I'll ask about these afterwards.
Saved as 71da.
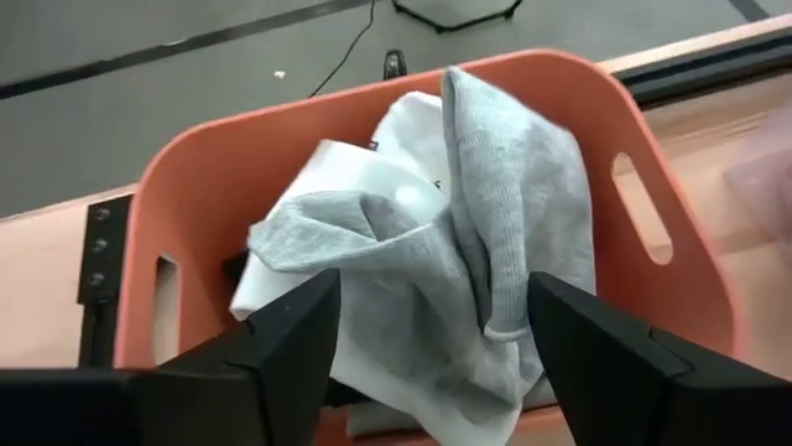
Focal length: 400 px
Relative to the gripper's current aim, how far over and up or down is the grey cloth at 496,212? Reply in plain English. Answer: To face the grey cloth at 496,212 head-on, the hand should translate 0.017 metres right and 0.021 metres up.
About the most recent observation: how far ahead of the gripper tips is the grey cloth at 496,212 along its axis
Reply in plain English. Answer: Moving straight along its axis, the tool tip reaches the level of the grey cloth at 496,212 after 0.009 metres.
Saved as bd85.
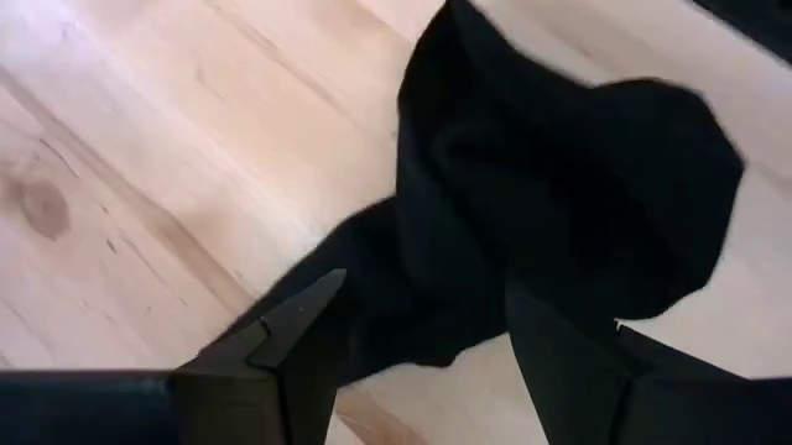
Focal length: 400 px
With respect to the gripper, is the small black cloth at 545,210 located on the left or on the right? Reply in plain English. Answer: Relative to my fingers, the small black cloth at 545,210 is on my right.
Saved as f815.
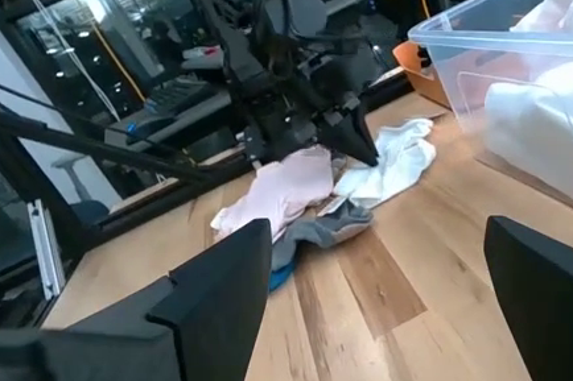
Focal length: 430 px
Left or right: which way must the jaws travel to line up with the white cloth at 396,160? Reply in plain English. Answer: To reach the white cloth at 396,160, the hand has to go right.
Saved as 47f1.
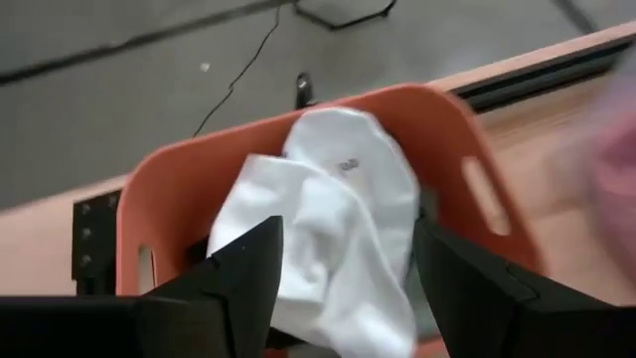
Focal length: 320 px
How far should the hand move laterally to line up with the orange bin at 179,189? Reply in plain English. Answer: The left-right offset of the orange bin at 179,189 with respect to the end effector is 0.098 metres left.
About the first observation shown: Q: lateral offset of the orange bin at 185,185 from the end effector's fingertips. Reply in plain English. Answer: To line the gripper up with the orange bin at 185,185, it needs to move 0.103 metres left.
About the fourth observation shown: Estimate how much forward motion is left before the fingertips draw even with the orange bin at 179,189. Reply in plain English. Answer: The axial distance from the jaws to the orange bin at 179,189 is 0.088 metres.
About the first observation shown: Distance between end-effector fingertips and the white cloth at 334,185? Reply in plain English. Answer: Measured at the fingertips, my distance to the white cloth at 334,185 is 0.066 metres.
